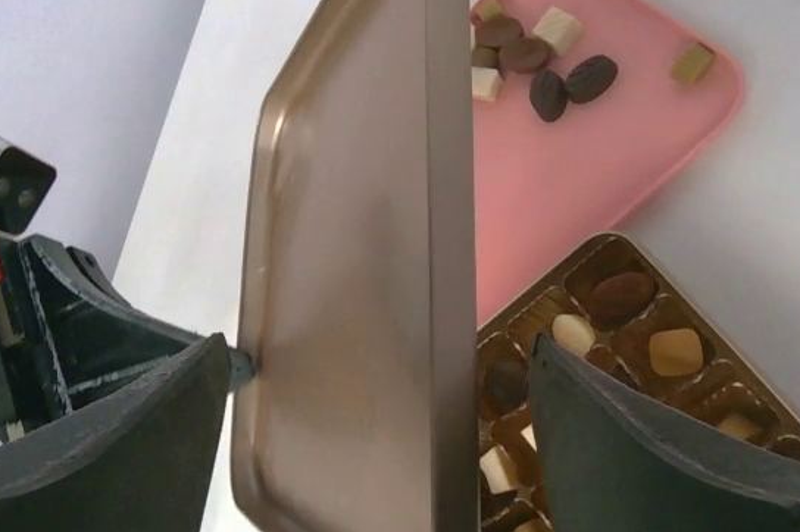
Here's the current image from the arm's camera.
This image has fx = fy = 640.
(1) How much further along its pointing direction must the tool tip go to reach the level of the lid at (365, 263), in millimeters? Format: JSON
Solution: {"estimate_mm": 45}
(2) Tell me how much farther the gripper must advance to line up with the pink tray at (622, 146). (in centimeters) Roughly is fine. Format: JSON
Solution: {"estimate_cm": 24}
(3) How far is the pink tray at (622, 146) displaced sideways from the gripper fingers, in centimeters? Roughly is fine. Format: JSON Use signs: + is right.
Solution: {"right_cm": 16}
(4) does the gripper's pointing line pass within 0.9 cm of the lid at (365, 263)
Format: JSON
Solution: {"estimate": false}
